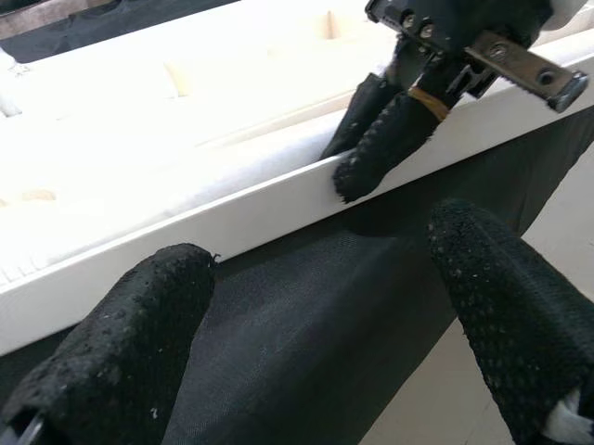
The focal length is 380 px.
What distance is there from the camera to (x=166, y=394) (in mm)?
72

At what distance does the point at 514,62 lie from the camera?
0.427 ft

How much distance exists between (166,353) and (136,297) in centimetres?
1.3

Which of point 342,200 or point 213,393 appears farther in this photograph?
point 342,200

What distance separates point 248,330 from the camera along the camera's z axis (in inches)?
6.37

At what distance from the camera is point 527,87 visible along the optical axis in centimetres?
12.8

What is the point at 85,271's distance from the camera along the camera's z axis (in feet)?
0.49

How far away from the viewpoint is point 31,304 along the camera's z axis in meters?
0.15

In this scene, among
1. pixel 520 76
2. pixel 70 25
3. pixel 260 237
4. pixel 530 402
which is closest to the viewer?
pixel 530 402

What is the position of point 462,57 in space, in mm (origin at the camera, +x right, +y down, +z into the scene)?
(60, -61, 143)

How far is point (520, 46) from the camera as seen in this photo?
0.13 metres

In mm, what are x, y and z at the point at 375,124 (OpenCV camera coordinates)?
(31, -41, 164)

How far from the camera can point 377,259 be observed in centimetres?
18.2

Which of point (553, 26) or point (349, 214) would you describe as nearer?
point (553, 26)

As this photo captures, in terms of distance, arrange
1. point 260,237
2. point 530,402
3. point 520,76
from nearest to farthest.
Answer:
point 530,402 → point 520,76 → point 260,237

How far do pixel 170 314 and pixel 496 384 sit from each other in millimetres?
63

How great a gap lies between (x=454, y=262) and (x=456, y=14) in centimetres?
9.9

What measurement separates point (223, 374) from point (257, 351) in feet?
0.05

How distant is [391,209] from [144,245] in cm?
12.1

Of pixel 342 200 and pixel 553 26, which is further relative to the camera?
pixel 342 200

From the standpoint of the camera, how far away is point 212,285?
100 mm

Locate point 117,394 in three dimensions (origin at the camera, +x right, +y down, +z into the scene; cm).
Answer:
(-2.8, 2.7, 5.8)

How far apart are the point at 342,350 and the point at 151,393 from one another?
11.4 cm
